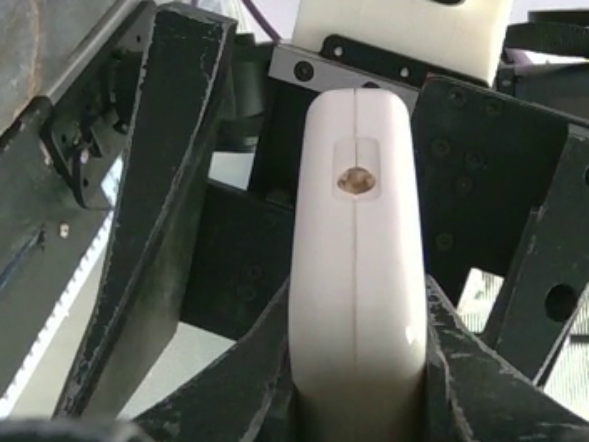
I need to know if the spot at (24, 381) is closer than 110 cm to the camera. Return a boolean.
True
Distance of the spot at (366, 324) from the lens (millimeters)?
The camera is 84 mm from the spot at (366, 324).
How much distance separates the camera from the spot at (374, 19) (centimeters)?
It's roughly 19.9 cm from the lens.
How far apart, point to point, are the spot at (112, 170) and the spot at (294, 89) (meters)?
Roughly 0.399 m in a straight line.
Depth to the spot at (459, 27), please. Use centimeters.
Roughly 19.3 cm from the viewpoint.
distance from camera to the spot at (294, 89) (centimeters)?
That's 20.9 cm.
